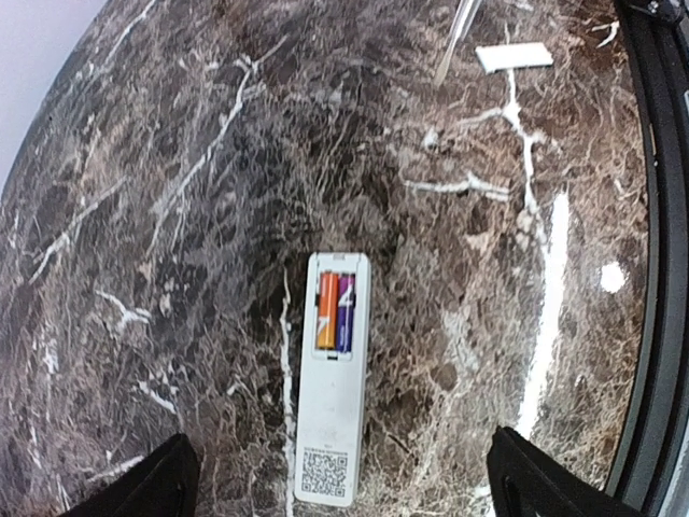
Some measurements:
What is the distance that the fingertips are from the white remote control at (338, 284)? Use cm.
About 13 centimeters
